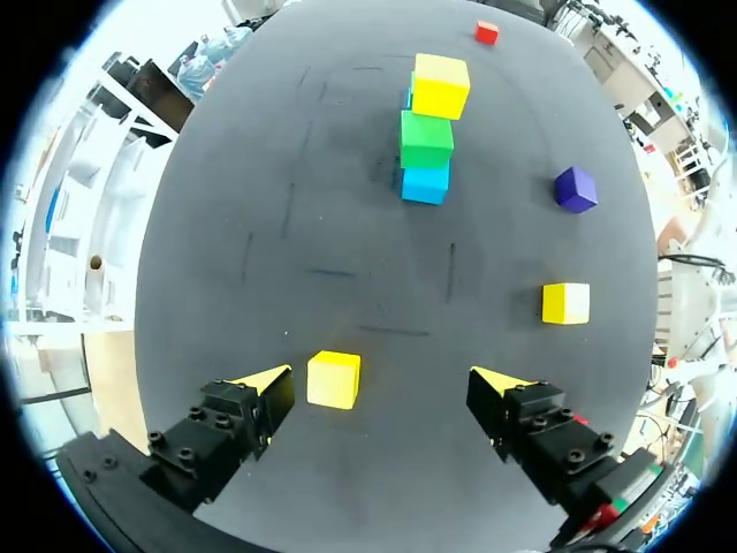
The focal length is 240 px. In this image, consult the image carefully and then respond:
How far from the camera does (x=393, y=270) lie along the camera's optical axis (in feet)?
0.57

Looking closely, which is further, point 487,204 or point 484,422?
point 487,204

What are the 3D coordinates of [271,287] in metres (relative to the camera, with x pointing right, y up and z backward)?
(-0.084, -0.004, -0.174)

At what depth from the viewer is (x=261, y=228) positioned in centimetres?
17.9

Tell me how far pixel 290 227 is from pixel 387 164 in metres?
0.09

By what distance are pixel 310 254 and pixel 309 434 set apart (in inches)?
5.72

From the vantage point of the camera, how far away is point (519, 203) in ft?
0.57

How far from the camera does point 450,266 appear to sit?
17.1 centimetres

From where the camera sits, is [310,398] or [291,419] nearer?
[310,398]

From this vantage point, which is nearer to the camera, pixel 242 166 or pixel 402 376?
pixel 402 376

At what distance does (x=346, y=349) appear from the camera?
0.17 m

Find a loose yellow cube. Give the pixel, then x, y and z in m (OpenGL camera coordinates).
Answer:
(335, 379), at (-0.027, -0.061, -0.141)

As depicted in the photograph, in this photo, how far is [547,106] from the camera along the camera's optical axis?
18.2 cm

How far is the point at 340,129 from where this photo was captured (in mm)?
185

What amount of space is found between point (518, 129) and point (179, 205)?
0.37 meters

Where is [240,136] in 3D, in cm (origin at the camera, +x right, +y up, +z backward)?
(-14.7, 15.3, -19.1)

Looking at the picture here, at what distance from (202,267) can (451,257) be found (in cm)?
21.5

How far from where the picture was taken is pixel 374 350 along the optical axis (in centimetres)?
16.8
